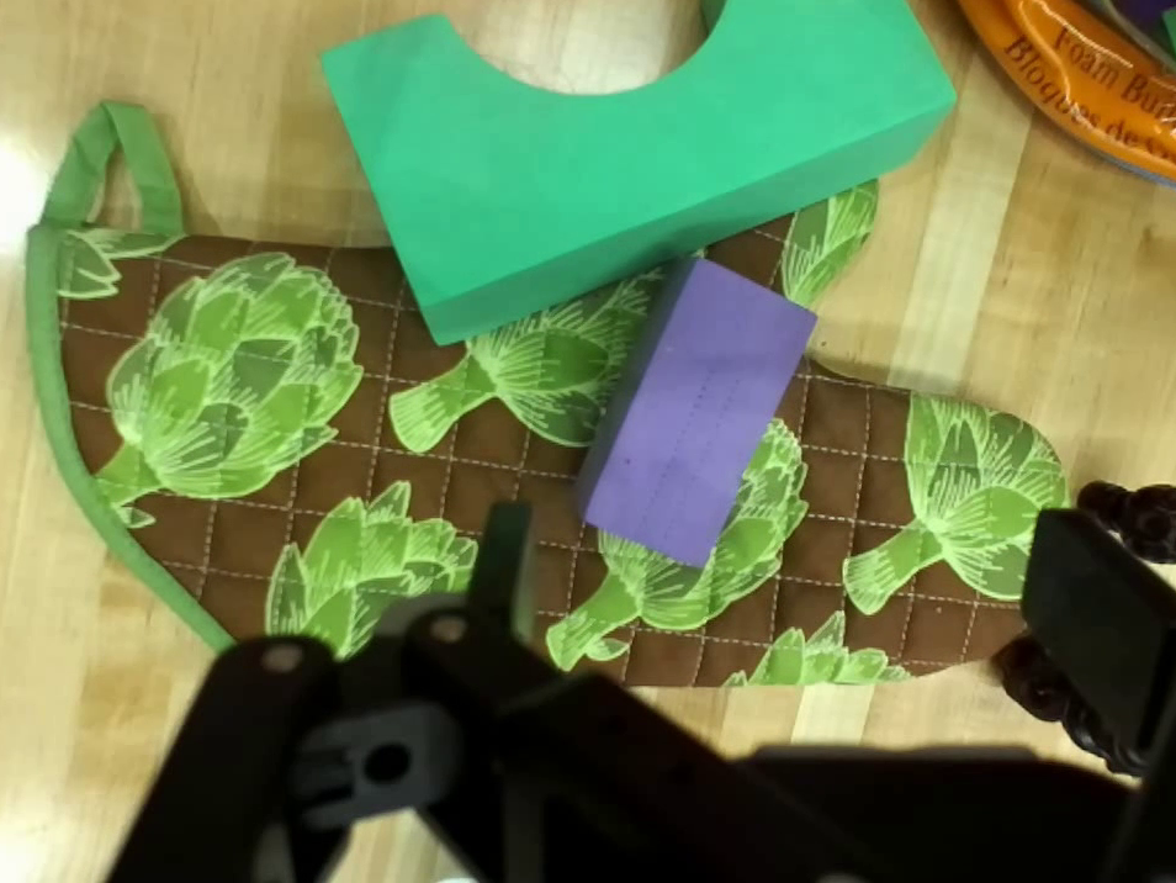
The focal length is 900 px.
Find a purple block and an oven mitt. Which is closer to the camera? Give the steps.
Purple block: at (713, 363), depth ~ 24.0 cm
Oven mitt: at (291, 447), depth ~ 26.5 cm
Compare the depths: 24.0 < 26.5
Closer: purple block
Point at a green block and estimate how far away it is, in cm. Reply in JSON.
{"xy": [549, 190], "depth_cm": 23.4}
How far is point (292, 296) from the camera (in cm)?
25.7
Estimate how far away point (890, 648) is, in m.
0.289
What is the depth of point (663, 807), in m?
0.079
